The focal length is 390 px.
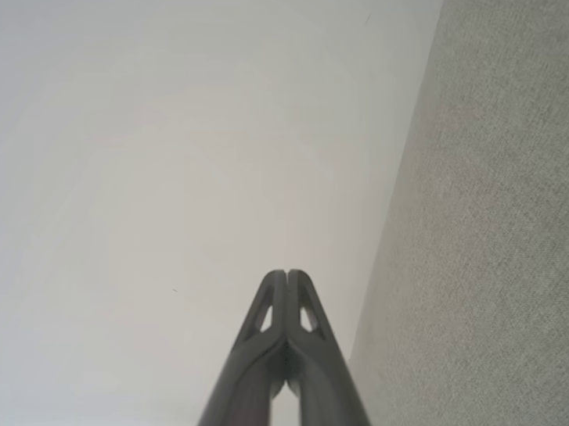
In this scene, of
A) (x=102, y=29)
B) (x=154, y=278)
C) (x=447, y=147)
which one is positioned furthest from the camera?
(x=154, y=278)

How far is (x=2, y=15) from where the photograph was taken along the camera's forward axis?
44.7cm

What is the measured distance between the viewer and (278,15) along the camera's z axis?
1.632ft

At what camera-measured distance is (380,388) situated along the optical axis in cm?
41.7

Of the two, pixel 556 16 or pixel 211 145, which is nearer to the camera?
pixel 556 16

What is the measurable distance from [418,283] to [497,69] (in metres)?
0.172

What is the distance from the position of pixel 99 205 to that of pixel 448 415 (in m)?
0.530

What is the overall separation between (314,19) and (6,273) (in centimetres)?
61.5

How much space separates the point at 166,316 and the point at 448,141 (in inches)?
22.90

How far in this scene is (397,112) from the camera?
0.572m

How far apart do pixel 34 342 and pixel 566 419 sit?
79.6 centimetres

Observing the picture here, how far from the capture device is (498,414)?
205mm

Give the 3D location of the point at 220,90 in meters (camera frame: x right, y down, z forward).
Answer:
(-0.087, -0.166, 0.521)

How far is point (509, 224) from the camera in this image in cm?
19.8

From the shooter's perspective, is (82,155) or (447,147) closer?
(447,147)

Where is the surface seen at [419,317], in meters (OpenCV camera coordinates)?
(0.109, 0.085, 0.312)

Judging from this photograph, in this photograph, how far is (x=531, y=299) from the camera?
7.09 inches

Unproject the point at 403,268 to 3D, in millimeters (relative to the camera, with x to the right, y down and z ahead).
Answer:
(108, 51, 351)

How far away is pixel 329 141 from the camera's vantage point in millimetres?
553

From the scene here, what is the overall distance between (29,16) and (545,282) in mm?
577

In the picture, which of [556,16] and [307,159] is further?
[307,159]

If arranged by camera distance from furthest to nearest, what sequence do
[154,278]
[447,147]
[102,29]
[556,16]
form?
1. [154,278]
2. [102,29]
3. [447,147]
4. [556,16]

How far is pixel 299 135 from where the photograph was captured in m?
0.545
